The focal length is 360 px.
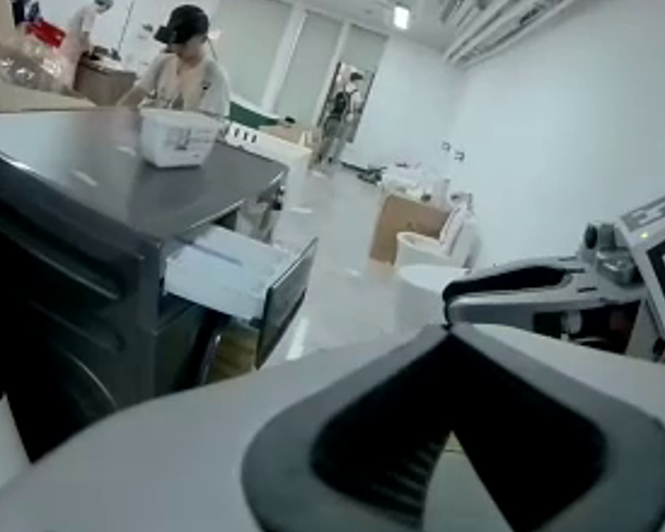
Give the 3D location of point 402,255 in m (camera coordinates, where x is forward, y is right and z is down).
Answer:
(2.910, 0.542, -0.073)

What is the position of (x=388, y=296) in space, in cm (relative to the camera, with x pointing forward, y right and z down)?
(288.0, 41.4, 23.9)

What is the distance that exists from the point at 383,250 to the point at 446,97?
2324 millimetres

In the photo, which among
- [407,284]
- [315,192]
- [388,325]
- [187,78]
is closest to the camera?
[187,78]

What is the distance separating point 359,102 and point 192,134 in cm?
414.8

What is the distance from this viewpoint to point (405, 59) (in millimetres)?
4050

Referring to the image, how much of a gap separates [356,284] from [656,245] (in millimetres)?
2801

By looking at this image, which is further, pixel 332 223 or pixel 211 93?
pixel 332 223

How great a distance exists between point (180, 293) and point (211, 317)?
0.145 metres

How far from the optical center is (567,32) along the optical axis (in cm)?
183.9

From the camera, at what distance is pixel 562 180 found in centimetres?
174.0

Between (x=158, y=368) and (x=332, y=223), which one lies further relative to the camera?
(x=332, y=223)

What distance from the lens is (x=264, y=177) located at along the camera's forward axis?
32.94 inches

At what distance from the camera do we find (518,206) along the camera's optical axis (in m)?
2.291

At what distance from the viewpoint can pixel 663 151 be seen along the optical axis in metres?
0.968

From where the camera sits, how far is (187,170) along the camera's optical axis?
2.350ft

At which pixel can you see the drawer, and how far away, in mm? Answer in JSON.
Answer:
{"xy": [235, 272], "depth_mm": 575}

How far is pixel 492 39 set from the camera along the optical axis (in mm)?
3280
